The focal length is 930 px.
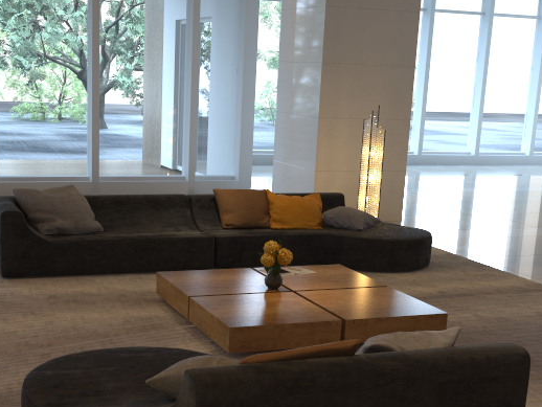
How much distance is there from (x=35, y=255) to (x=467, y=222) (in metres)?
6.18

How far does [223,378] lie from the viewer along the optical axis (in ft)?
12.3

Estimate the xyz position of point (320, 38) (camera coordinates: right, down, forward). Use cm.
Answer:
(57, -189, 1103)

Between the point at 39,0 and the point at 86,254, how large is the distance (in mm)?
5538

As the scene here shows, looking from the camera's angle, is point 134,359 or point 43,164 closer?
point 134,359

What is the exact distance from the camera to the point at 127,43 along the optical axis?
41.8 ft

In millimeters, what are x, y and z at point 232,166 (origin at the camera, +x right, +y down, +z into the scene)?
(-560, -524, 13626)

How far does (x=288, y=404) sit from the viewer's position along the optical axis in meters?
3.85

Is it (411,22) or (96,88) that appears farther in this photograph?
(96,88)

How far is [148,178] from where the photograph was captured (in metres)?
13.1

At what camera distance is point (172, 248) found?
811 cm

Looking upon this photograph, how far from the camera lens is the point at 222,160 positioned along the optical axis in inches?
533

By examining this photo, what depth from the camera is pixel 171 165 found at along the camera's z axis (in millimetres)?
13250

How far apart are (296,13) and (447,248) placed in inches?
140

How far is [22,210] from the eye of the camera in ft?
26.9

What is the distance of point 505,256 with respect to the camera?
9741 mm

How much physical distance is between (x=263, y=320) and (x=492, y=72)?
15.0 m

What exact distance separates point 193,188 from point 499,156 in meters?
8.95

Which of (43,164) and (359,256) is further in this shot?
(43,164)

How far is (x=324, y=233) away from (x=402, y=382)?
4682 mm

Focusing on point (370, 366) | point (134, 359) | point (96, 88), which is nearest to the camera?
point (370, 366)

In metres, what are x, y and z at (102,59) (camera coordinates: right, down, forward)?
(-2.27, -1.92, 12.65)

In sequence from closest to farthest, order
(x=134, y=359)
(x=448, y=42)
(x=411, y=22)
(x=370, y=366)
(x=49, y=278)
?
1. (x=370, y=366)
2. (x=134, y=359)
3. (x=49, y=278)
4. (x=411, y=22)
5. (x=448, y=42)
